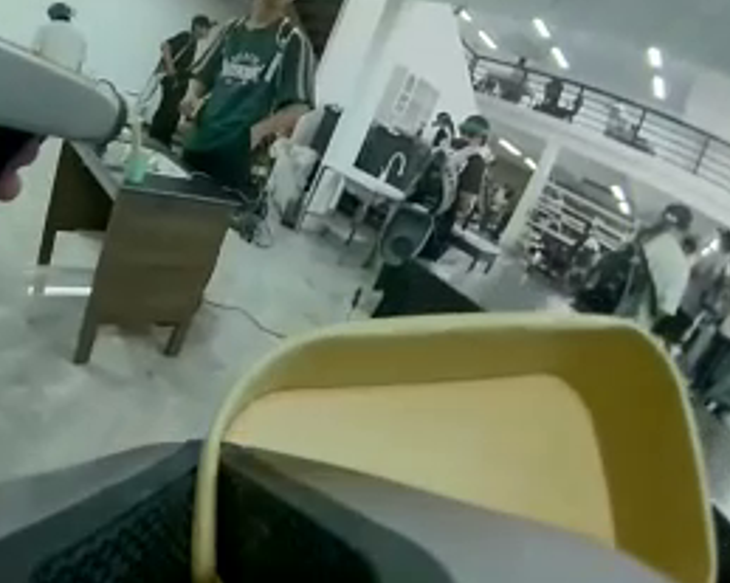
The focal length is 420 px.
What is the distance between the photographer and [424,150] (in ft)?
12.105

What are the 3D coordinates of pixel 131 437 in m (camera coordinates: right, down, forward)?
(-0.727, 0.505, 1.214)

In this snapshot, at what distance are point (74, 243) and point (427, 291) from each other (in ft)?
6.646

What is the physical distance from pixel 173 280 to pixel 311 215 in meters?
2.737

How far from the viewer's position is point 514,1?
305.4 centimetres

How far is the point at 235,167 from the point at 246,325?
889 mm

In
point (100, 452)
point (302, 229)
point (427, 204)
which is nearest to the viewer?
point (100, 452)

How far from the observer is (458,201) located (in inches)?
115.73

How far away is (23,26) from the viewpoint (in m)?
3.376

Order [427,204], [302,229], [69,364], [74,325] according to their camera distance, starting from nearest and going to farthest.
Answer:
[69,364], [74,325], [427,204], [302,229]

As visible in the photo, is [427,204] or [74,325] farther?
[427,204]

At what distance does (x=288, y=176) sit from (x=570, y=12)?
9.090ft

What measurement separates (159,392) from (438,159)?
2.243 meters

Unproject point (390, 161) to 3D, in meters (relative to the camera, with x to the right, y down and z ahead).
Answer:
(0.259, -1.147, 3.806)

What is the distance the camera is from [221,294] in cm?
233.5

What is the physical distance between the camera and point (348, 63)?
166.98 inches

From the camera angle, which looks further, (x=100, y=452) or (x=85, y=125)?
(x=100, y=452)

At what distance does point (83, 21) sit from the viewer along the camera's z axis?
3.781 metres

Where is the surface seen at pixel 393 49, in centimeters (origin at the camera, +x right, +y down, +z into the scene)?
(37.2, -222.8, 371.6)

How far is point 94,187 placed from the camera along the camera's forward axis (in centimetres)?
161.5

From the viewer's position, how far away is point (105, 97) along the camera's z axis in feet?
0.406

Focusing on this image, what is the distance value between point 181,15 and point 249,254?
154.42 inches

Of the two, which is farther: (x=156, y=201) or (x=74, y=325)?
(x=74, y=325)
